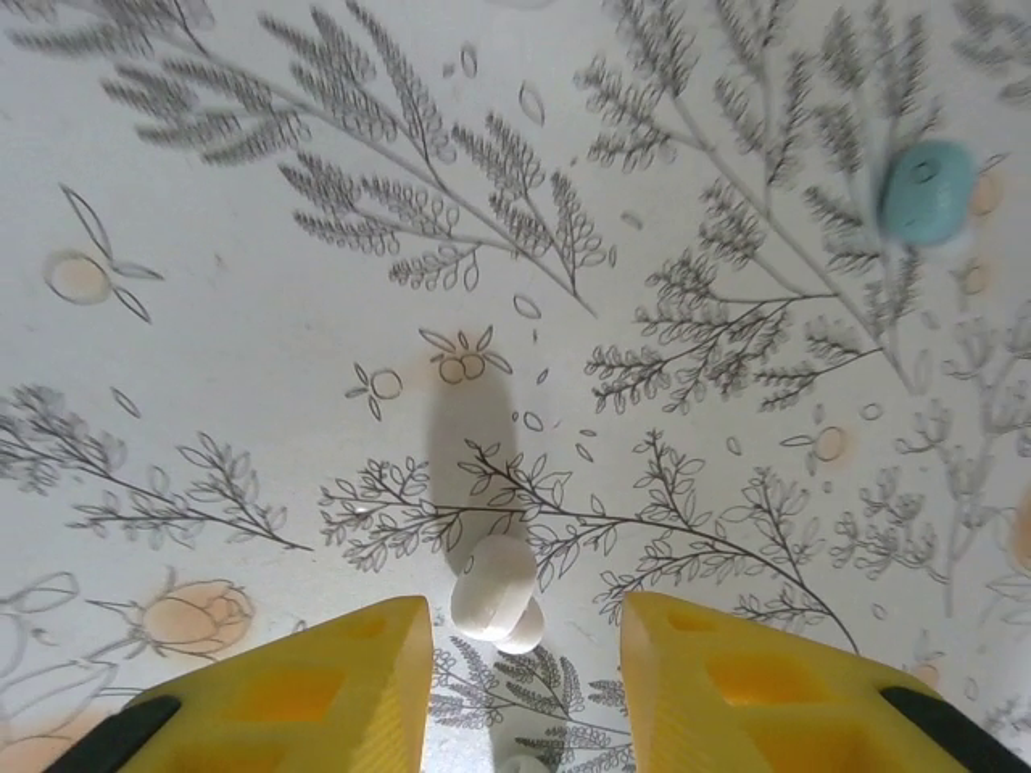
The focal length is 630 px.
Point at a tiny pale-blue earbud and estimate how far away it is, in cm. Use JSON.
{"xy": [931, 177], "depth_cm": 13.0}
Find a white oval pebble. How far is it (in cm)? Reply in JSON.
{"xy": [492, 591], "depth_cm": 12.3}
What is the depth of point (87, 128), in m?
0.095
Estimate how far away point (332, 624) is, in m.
0.080
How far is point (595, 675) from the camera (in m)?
0.151
